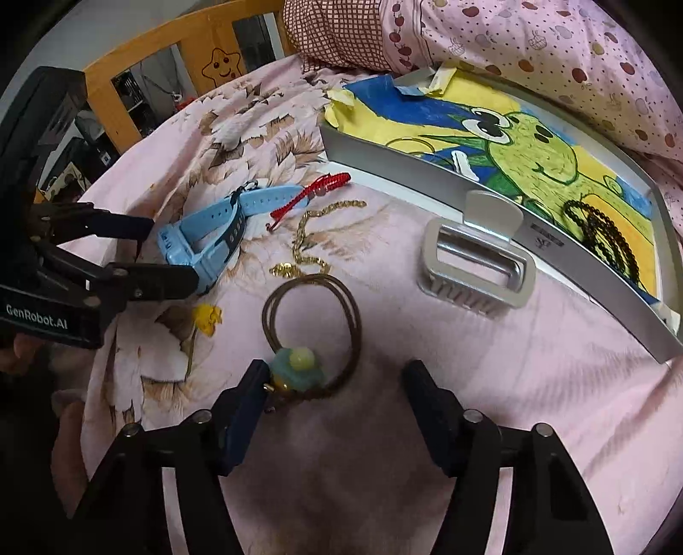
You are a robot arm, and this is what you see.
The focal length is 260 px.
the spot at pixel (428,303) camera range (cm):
12.9
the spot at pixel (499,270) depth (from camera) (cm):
12.9
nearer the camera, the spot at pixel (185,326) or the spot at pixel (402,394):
spot at pixel (402,394)
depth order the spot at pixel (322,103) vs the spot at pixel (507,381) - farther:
spot at pixel (322,103)
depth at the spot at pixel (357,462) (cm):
9.8
